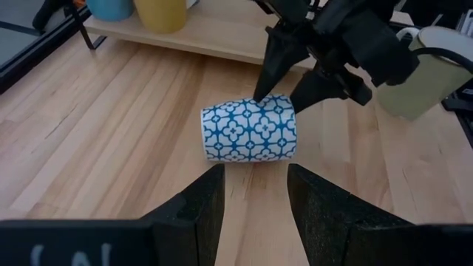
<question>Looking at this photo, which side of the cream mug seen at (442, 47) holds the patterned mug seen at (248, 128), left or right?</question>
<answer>left</answer>
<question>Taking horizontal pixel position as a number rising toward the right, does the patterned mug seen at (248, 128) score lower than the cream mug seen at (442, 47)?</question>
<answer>yes</answer>
